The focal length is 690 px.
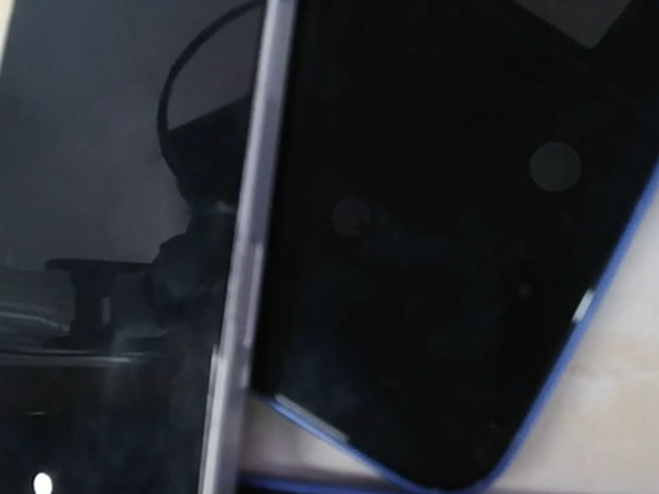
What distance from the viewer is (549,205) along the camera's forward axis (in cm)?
10.3

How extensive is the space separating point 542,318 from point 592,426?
0.069ft

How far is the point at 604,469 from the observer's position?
0.10 meters

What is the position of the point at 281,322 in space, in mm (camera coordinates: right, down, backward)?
(-8, 13, -114)

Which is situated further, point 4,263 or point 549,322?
point 4,263

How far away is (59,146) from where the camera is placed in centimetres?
12.6

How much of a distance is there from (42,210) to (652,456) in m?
0.12

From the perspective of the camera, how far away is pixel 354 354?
4.32 inches

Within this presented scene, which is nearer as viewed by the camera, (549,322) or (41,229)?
(549,322)

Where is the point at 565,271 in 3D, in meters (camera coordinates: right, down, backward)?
(0.036, 0.004, -0.101)

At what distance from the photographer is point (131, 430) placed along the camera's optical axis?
11.1 centimetres

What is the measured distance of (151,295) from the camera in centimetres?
11.3

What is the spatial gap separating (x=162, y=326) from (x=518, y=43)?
0.243 feet

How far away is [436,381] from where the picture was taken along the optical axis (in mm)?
105

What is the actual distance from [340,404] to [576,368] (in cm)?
3.9

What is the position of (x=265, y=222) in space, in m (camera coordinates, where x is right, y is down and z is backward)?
(-0.010, -0.004, -0.111)

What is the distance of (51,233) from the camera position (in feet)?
0.41

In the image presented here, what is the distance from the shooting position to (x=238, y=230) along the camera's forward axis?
10.7cm

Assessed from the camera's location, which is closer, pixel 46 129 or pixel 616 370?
pixel 616 370

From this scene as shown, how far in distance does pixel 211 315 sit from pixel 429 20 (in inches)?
2.38
